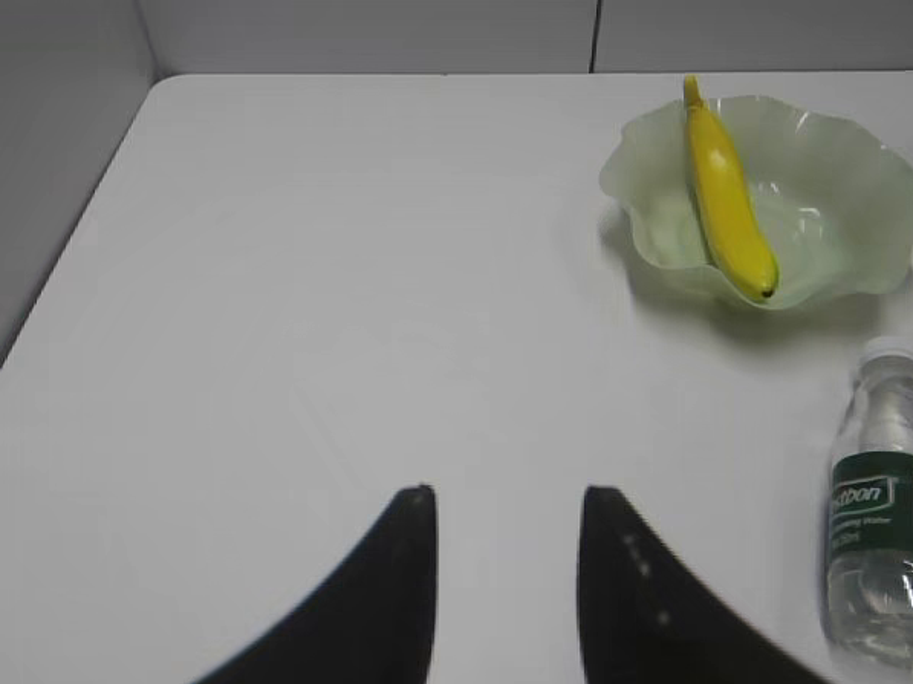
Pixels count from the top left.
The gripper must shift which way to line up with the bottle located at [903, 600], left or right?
Right.
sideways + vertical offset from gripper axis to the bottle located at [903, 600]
Right: 6.5 inches and down: 5.4 inches.
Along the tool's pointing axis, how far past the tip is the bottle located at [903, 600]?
6.1 inches.
